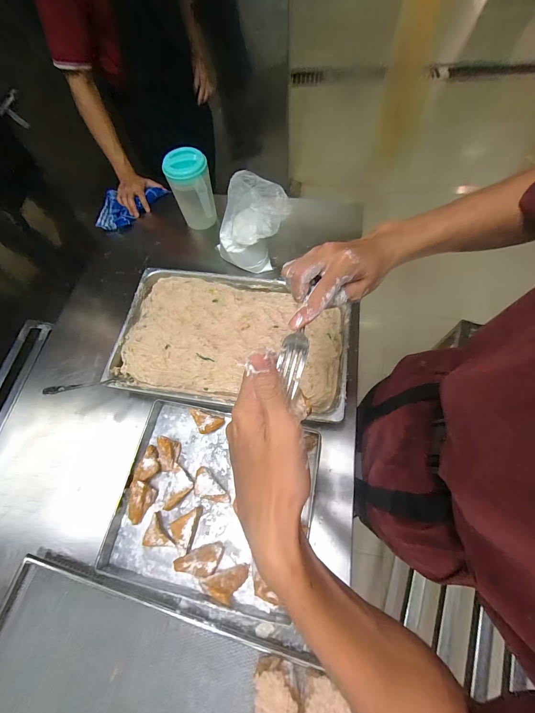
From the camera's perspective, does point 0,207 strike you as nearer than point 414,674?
No

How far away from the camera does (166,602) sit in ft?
1.687

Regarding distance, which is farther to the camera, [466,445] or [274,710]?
[274,710]

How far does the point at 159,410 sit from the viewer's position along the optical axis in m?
0.666

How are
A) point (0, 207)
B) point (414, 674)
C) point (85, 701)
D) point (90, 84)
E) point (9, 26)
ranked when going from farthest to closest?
point (0, 207) > point (9, 26) > point (90, 84) > point (85, 701) > point (414, 674)

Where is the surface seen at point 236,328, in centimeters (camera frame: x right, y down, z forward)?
(-7.2, -6.5, 67.6)

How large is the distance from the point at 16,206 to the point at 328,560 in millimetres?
2354

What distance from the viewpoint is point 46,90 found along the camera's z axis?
1.307 metres

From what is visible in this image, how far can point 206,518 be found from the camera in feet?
1.925

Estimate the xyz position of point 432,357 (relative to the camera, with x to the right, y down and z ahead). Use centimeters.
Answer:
(23.1, 0.2, 41.2)

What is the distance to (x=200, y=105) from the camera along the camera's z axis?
1070 millimetres

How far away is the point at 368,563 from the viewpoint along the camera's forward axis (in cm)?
119.2

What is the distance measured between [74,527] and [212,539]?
0.988ft

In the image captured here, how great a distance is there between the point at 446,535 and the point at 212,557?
40.4cm

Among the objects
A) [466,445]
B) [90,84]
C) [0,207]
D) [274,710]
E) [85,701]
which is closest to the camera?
[466,445]

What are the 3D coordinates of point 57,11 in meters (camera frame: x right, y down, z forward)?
(-0.549, -0.903, 0.769)

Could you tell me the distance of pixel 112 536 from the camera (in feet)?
1.875

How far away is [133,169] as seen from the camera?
3.435ft

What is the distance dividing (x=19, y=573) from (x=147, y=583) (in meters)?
0.249

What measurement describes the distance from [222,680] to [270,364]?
59.1 cm

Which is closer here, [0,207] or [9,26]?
[9,26]

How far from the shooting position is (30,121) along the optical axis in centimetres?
144.4

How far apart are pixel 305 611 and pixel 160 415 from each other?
0.546 metres
